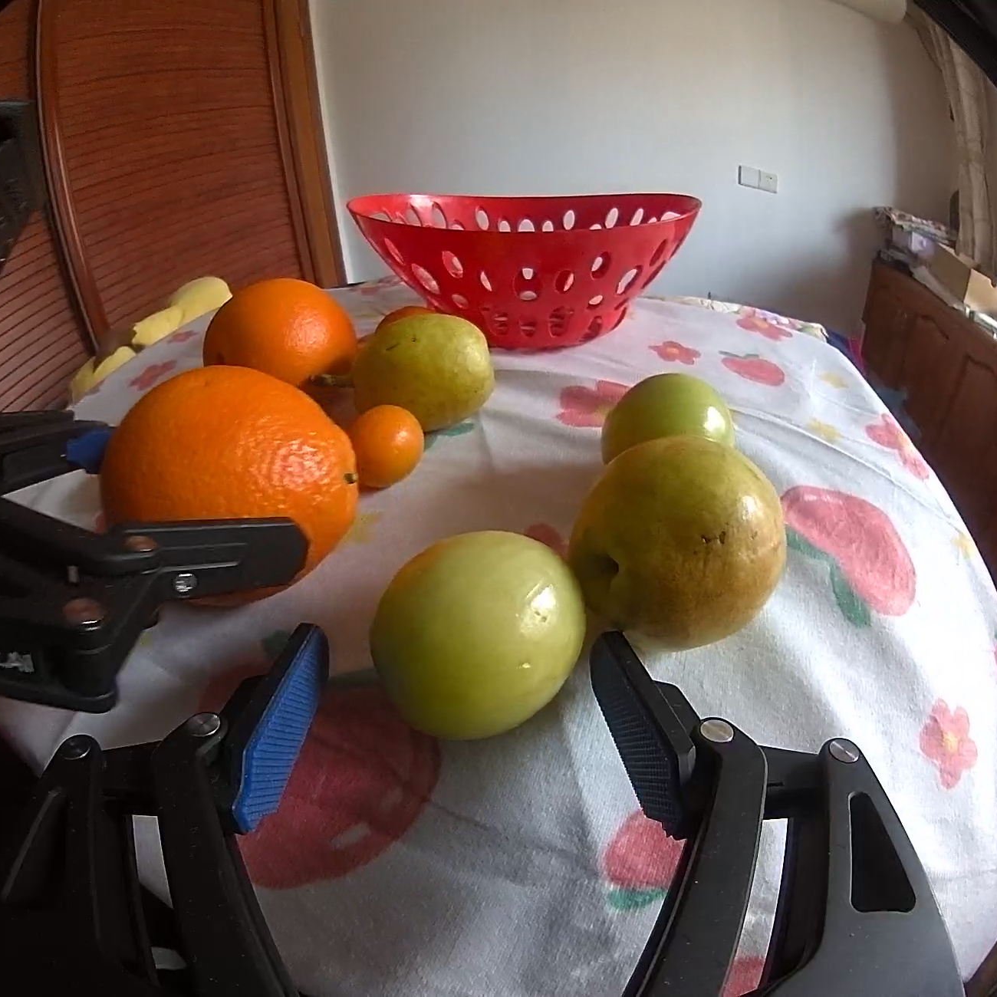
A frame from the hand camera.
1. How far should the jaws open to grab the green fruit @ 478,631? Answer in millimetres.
Roughly 47 mm.
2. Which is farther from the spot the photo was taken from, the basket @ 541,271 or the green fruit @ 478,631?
The basket.
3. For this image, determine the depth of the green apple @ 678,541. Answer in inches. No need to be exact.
Roughly 4 in.
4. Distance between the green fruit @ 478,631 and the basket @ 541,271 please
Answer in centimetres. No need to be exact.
Roughly 20 cm.
